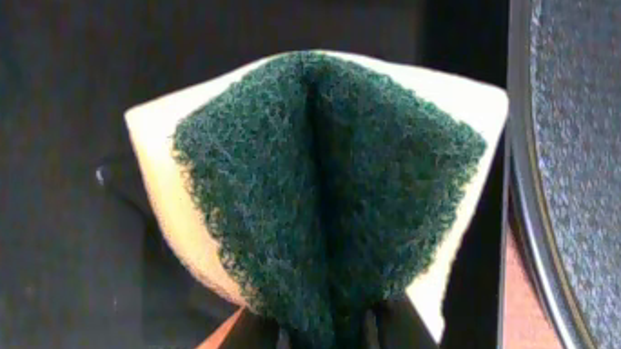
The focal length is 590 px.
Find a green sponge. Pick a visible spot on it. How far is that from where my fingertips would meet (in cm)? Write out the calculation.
Where the fingertips would meet: at (320, 301), depth ~ 9.5 cm
Green sponge: at (331, 164), depth ~ 8.4 cm
Forward = object depth - fingertip depth = 8.4 - 9.5 = -1.1 cm
Right of the fingertips ~ 0.2 cm
Down from the fingertips ~ -2.3 cm
Distance = sqrt(forward**2 + right**2 + down**2) = sqrt((-1.1)**2 + 0.2**2 + (-2.3)**2) = 2.6 cm
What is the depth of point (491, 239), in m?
0.15
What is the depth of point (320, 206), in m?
0.08
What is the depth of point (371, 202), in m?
0.08
